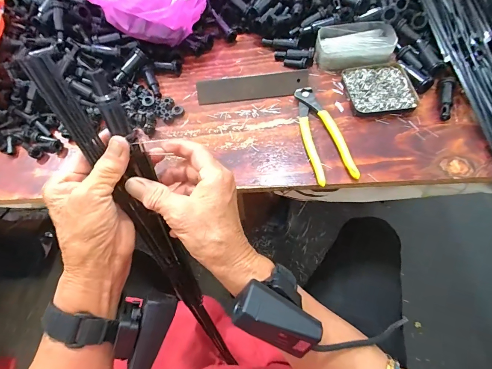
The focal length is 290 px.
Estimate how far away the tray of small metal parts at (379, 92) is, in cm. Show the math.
Edges: (344, 89), (415, 89)
Real size across the view ≈ 11.0 cm
Size in pixels = 415 − 344 = 71 px
Distance from the camera = focal length × real size ÷ size in pixels = 290 × 11.0 ÷ 71 = 44.9 cm
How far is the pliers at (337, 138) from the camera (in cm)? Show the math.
Edges: (294, 94), (325, 183)
Real size across the view ≈ 13.6 cm
Size in pixels = √((325 − 294)² + (183 − 94)²) = 94 px
Distance from the camera = focal length × real size ÷ size in pixels = 290 × 13.6 ÷ 94 = 42.0 cm
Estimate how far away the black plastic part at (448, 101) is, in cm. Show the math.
Edges: (447, 76), (447, 120)
Real size across the view ≈ 6.5 cm
Size in pixels = 120 − 76 = 44 px
Distance from the camera = focal length × real size ÷ size in pixels = 290 × 6.5 ÷ 44 = 42.8 cm
